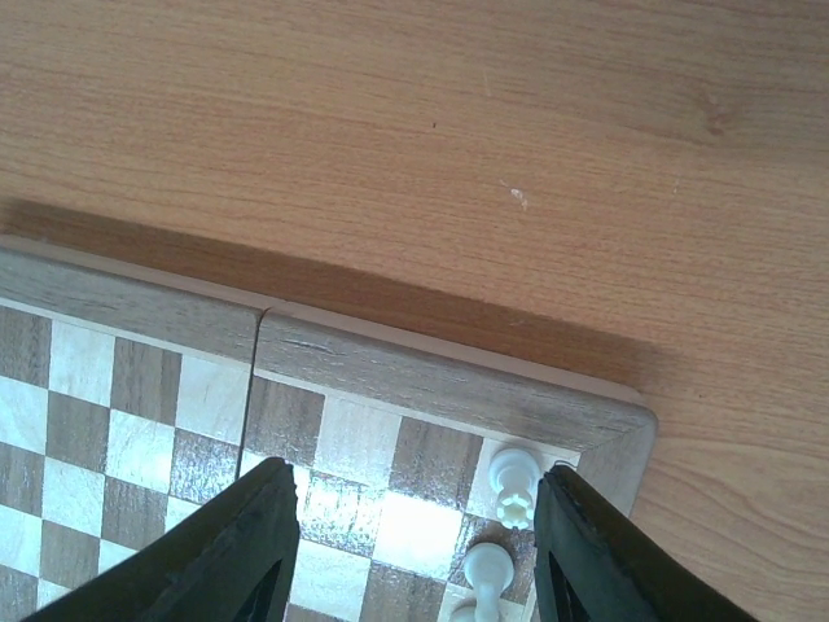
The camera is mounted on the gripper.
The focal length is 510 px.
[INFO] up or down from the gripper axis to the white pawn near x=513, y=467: down
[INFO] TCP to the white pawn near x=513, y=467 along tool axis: 0.060 meters
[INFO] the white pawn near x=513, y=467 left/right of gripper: right
